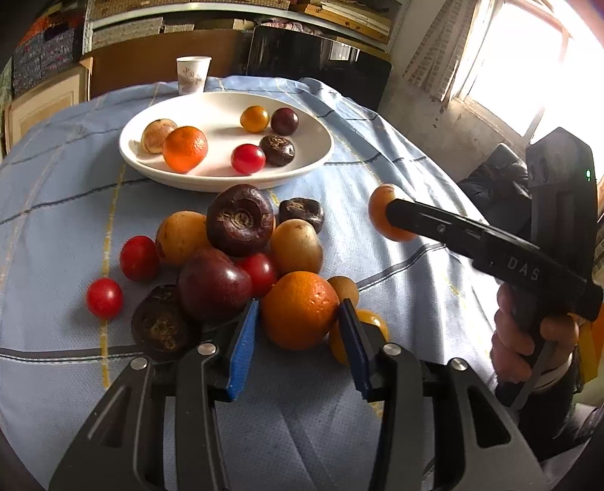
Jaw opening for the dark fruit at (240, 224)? Approx. 0.038 m
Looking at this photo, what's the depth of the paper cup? Approx. 0.311 m
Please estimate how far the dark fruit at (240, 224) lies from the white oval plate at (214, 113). Approx. 0.277 m
